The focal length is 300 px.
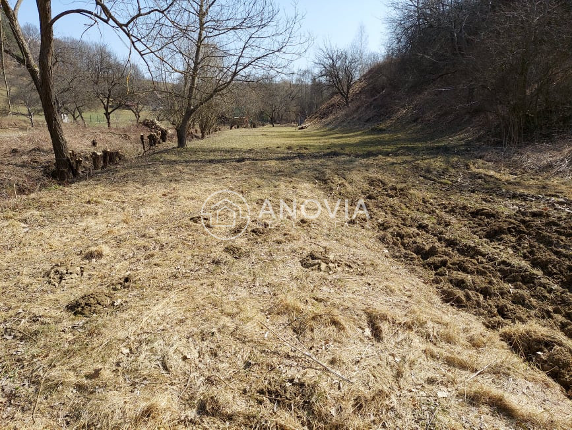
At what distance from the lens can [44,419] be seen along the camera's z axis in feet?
5.34

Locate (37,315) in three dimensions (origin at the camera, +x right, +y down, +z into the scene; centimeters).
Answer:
(-196, 79, 235)

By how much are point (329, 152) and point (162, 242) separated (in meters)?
7.81

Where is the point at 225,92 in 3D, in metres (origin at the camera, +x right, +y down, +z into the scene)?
(-2.41, -4.92, 11.94)

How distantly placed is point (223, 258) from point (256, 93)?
359 inches

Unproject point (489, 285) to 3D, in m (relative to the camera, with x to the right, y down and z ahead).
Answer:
(2.15, 0.74, 3.15)

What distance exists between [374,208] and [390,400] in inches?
151

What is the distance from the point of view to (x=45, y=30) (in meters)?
5.62

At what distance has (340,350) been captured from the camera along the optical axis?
217 cm

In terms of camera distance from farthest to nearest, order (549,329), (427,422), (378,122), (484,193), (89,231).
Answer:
(378,122) > (484,193) > (89,231) > (549,329) > (427,422)

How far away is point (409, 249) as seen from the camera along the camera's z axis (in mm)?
4020

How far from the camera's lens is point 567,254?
11.1 ft

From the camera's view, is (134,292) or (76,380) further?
(134,292)

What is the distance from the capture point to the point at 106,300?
256cm

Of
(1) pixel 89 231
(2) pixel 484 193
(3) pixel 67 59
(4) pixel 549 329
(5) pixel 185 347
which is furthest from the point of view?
(3) pixel 67 59

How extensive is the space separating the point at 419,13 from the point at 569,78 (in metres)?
14.5

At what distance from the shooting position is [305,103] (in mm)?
54656

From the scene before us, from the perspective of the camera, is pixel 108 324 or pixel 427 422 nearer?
pixel 427 422

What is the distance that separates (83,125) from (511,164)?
2442cm

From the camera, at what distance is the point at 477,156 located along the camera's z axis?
848 centimetres

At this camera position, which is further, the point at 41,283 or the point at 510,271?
the point at 510,271

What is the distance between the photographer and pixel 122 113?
39.0 m

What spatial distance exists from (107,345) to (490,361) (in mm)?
2746
